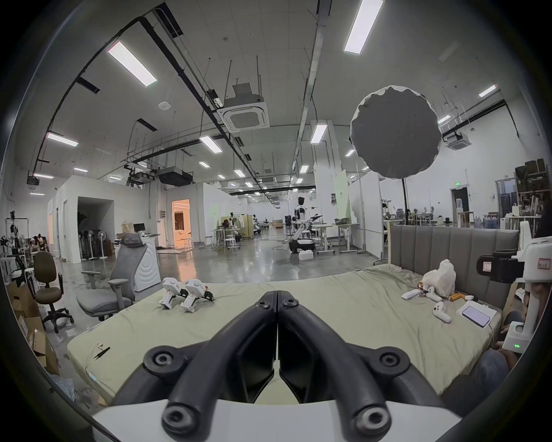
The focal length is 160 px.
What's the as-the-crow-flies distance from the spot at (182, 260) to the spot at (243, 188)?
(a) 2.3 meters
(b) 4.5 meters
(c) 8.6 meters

b

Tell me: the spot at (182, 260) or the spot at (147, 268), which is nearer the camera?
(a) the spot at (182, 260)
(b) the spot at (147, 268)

b

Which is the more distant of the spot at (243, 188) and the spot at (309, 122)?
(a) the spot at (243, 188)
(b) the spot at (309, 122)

a

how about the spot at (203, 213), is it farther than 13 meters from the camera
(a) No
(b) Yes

a

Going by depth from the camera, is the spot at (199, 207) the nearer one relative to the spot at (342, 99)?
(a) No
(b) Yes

a

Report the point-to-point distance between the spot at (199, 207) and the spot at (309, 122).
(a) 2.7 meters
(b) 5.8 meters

b

